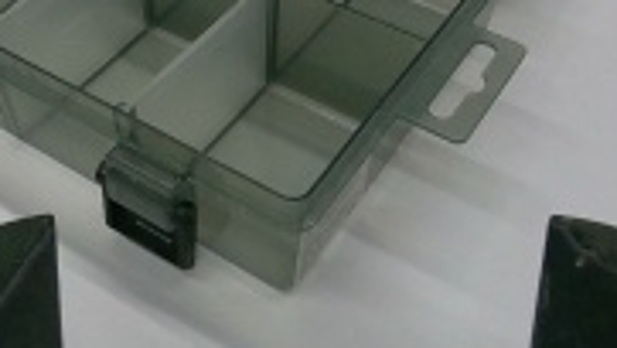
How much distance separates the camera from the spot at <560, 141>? About 23.2 cm.
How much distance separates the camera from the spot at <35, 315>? About 8.3 cm.
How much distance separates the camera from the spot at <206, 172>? About 16.7 cm.
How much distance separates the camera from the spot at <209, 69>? About 19.8 cm.
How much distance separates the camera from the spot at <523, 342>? About 18.9 cm.
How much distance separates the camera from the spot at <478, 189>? About 21.9 cm.
